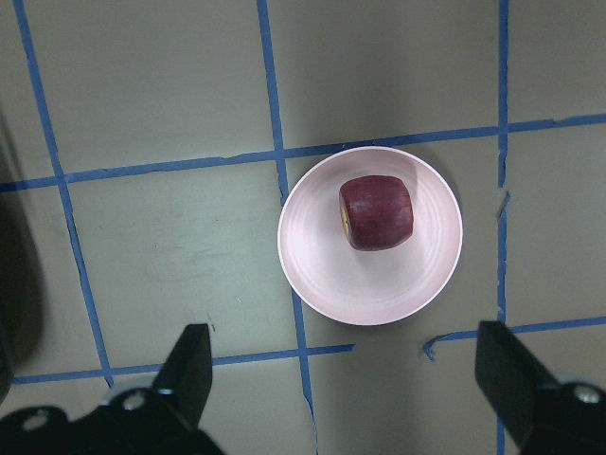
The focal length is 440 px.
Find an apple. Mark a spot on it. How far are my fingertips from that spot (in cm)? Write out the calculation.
Where the fingertips would meet: pixel (342, 333), depth ≈ 15.9 cm
Apple: pixel (377, 218), depth ≈ 41.5 cm
Forward = object depth − fingertip depth = 41.5 − 15.9 = 25.6 cm
Right of the fingertips ≈ 5.1 cm
Down from the fingertips ≈ -4.6 cm
Total distance = √(forward² + right² + down²) = √(25.6² + 5.1² + (-4.6)²) = 26.5 cm
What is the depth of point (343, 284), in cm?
50.9
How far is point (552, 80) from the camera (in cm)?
46.4
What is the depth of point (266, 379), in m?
0.546
